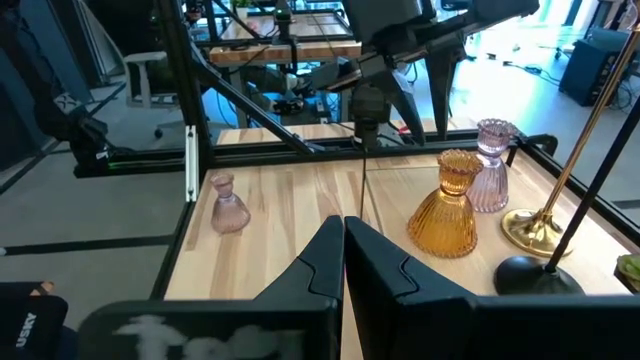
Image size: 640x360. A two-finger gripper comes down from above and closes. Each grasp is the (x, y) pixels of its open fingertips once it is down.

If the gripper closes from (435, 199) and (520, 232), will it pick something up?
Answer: No

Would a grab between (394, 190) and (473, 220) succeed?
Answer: No

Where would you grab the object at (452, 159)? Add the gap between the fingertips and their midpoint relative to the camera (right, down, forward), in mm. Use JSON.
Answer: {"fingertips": [[416, 184], [492, 198]], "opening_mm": 68, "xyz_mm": [126, 13, 304]}

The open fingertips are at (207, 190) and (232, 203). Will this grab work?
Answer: Yes

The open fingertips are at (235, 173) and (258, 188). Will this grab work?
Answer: No

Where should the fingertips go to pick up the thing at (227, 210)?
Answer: [[202, 202], [249, 187]]

